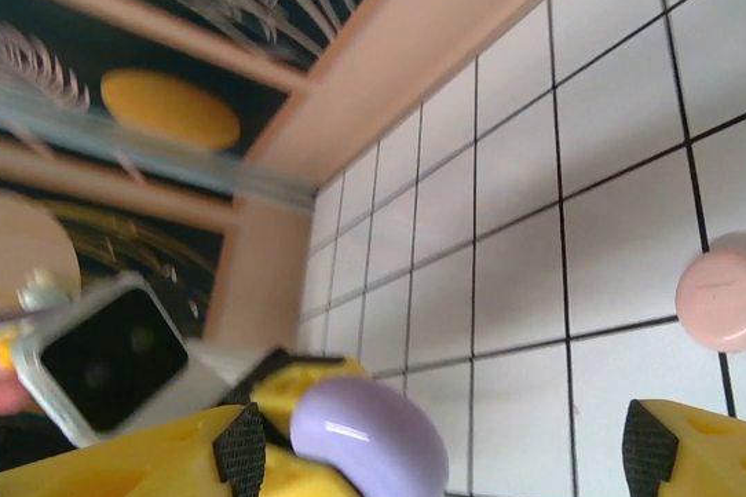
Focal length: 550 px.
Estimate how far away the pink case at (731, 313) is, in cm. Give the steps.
Physical size ≈ 5.1 cm
Edges: (731, 245), (731, 353)
Size in pixels = 353 - 245 = 108 px
Depth = focal length × physical size / size in pixels = 550 × 5.1 / 108 = 26.0 cm
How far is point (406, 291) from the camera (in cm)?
54.3
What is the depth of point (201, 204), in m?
0.834
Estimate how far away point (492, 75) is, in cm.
51.5
